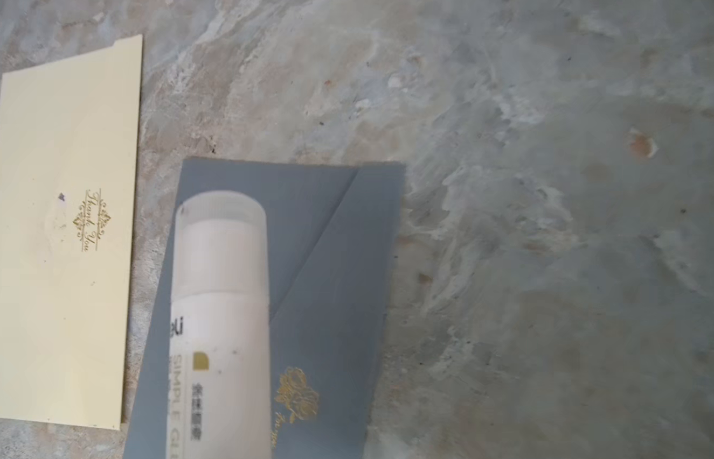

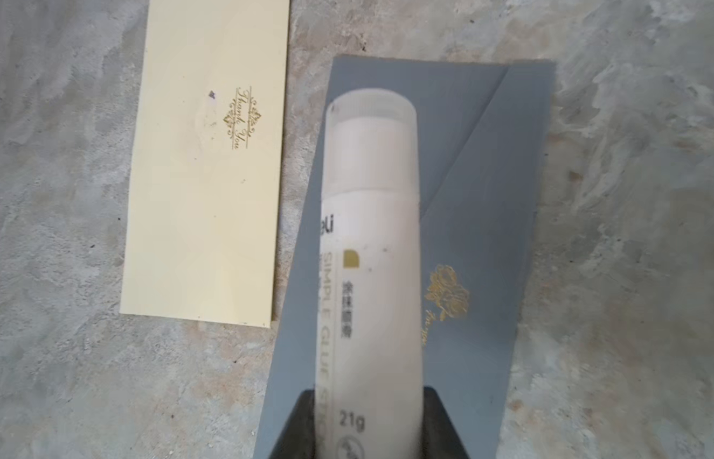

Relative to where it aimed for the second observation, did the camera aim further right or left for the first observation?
right
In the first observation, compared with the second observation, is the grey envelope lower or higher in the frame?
lower
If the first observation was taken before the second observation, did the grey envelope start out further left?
yes
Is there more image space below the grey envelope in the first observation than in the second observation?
no
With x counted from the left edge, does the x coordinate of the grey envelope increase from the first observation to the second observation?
yes
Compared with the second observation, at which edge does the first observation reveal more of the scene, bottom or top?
top
